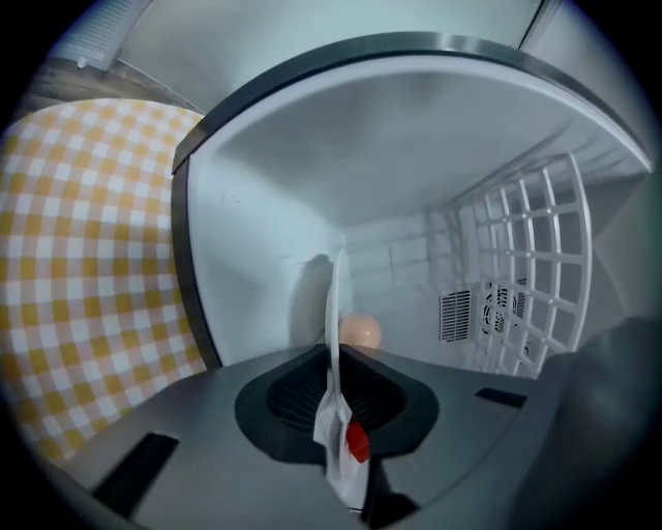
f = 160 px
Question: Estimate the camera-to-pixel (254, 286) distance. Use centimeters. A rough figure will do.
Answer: 8

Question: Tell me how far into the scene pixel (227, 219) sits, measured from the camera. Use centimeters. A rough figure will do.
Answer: 6

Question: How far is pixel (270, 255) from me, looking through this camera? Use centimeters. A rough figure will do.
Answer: 9

